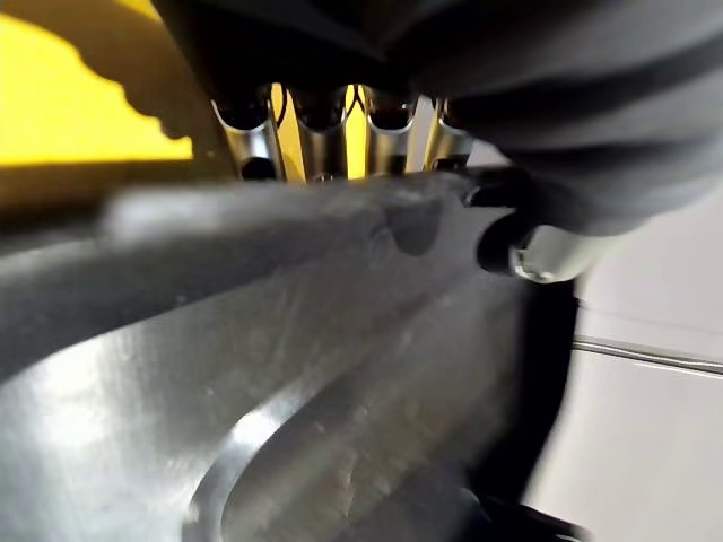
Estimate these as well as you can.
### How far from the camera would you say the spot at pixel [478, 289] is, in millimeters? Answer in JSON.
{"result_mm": 149}

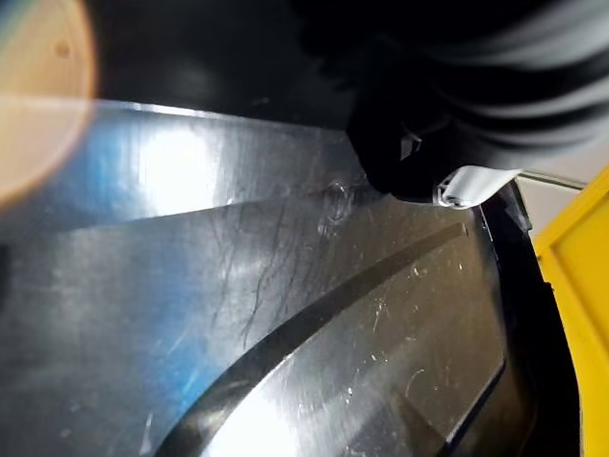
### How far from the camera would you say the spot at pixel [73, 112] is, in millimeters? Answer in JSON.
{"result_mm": 66}

